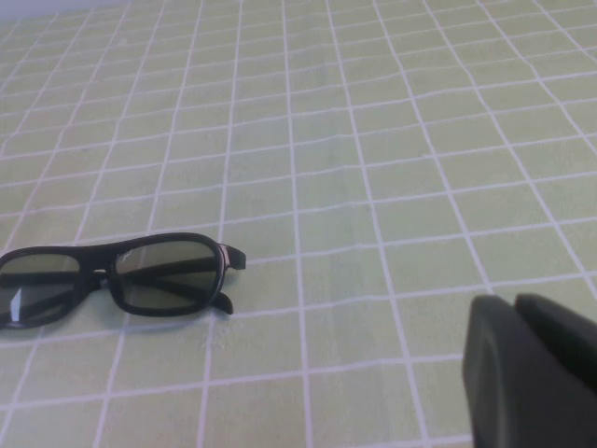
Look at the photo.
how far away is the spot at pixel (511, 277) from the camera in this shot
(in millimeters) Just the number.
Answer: 303
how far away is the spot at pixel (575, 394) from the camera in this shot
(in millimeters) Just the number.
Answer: 80
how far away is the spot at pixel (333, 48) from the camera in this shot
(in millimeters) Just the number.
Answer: 561
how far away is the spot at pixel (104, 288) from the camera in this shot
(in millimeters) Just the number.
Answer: 347
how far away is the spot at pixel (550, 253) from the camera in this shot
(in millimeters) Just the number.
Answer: 312
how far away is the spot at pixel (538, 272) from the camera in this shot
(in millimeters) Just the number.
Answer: 303
